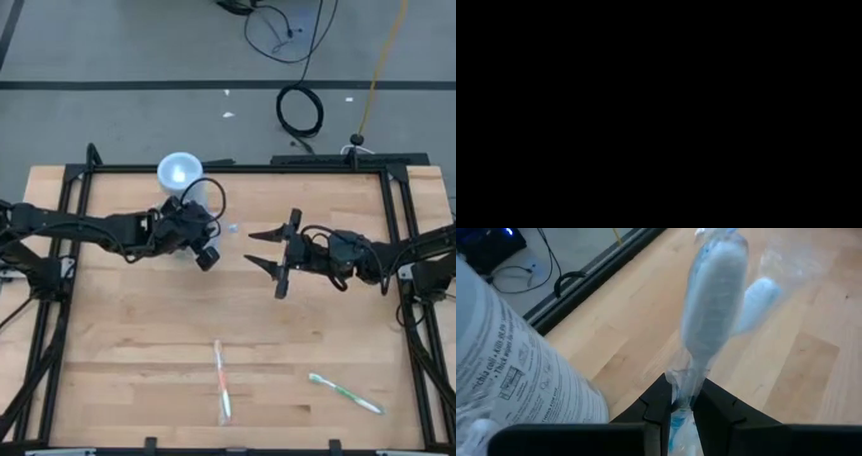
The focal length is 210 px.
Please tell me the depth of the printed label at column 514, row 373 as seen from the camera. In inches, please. 3.8
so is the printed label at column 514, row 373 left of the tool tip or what Yep
